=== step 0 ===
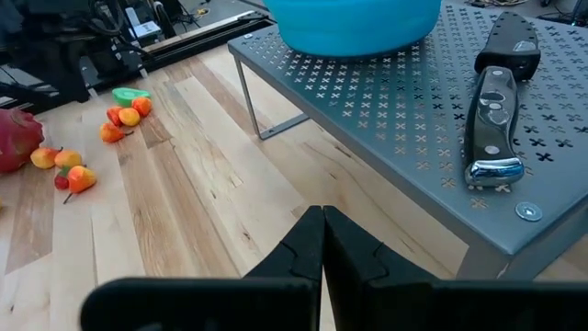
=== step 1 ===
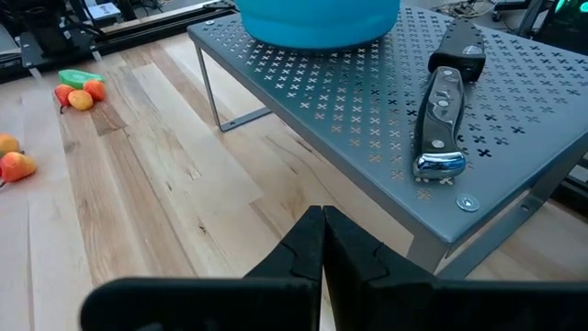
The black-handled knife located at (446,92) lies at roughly one hundred seventy-three millimetres from the camera.
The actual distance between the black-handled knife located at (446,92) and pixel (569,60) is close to one hundred twenty-six millimetres.
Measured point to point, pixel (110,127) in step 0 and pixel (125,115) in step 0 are twenty-nine millimetres apart.
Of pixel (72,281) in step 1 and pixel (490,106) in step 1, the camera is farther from pixel (72,281) in step 1.
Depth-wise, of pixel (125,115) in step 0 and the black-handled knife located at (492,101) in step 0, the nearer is the black-handled knife located at (492,101) in step 0.
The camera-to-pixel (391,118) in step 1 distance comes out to one hundred eighty-two millimetres.
